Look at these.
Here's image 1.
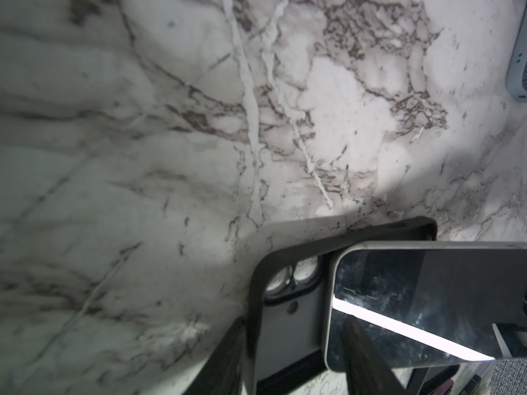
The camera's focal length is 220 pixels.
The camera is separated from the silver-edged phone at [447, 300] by 4.4 in.
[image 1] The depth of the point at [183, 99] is 2.8 in.
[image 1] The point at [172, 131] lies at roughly 2.8 in from the camera.
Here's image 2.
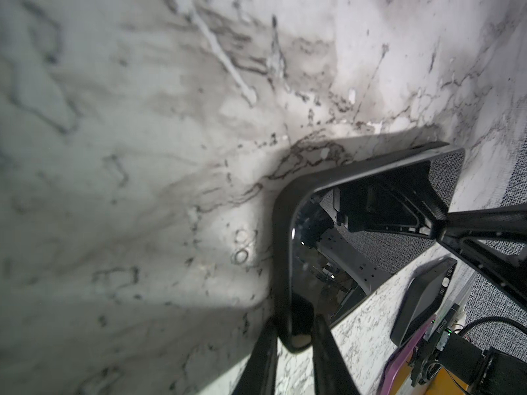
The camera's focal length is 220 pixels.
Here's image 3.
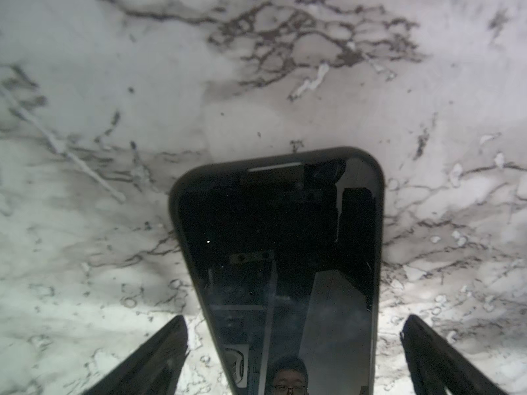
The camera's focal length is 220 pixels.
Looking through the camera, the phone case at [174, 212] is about 3.4 in away.
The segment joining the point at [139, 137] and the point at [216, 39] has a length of 1.5 in.
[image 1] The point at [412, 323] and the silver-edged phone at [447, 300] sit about 0.9 in from each other.
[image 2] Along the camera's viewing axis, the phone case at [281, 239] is 3.0 in out.
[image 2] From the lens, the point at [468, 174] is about 8.4 in away.
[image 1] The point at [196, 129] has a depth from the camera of 2.9 in.
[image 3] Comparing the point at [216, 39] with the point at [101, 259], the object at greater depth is the point at [101, 259].
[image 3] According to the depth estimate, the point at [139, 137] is 3.2 in from the camera.
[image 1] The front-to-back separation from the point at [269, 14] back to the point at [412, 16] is 1.2 in.
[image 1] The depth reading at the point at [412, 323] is 4.4 in.
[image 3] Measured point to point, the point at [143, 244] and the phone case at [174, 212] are 0.8 in apart.
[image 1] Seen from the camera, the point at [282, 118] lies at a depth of 3.4 in.
